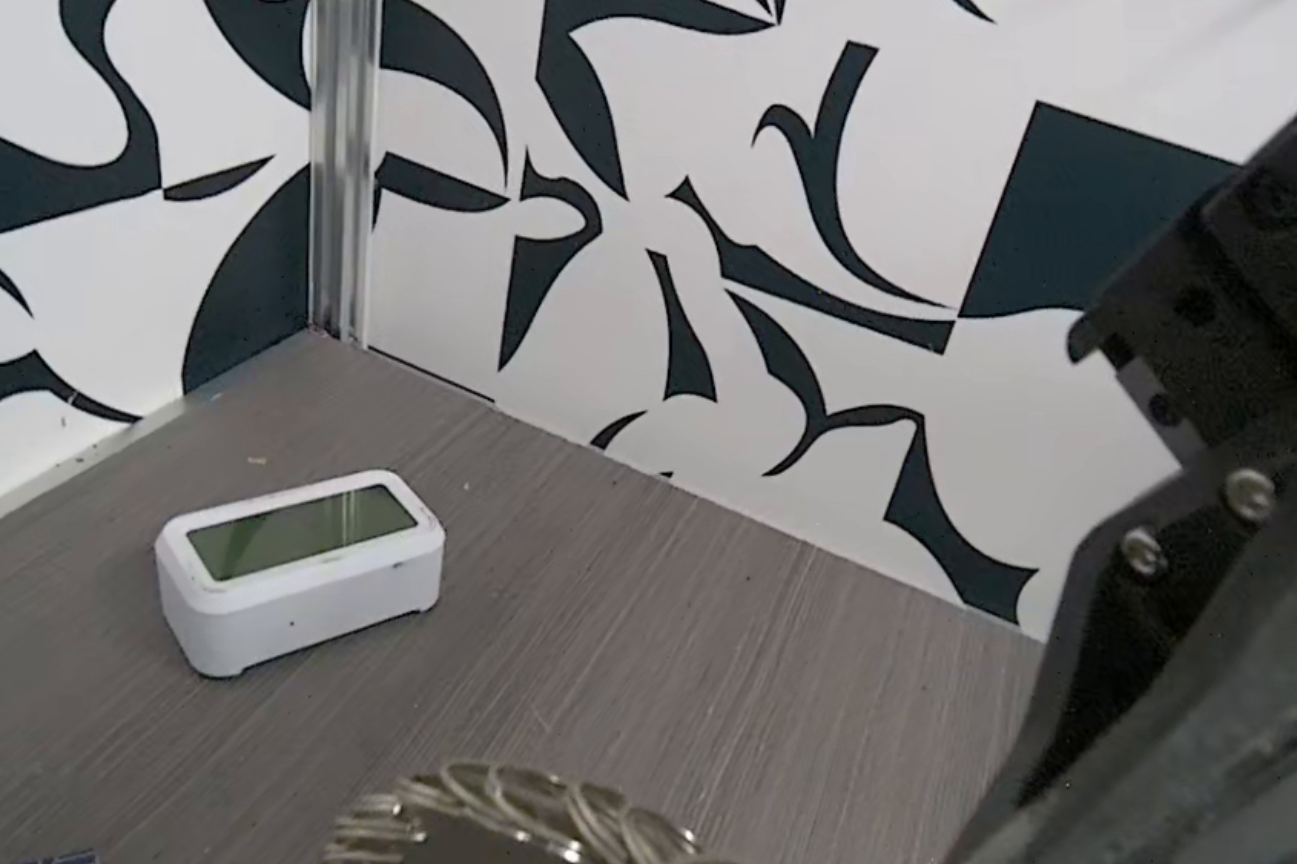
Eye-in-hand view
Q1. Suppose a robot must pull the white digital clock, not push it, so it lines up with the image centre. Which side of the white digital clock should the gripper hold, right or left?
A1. Right.

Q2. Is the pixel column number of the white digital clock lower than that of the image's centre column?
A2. Yes.

